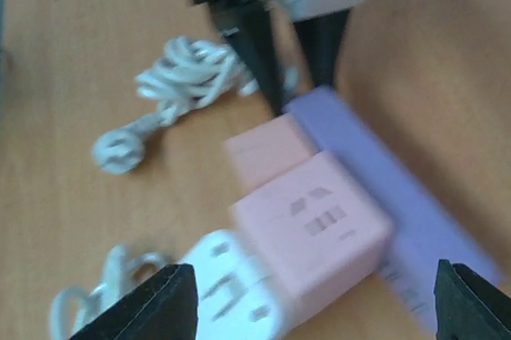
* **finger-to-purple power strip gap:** 13.6 centimetres.
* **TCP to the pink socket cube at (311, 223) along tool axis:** 9.6 centimetres.
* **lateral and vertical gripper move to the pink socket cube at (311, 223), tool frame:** Left by 0.2 centimetres, down by 5.6 centimetres.
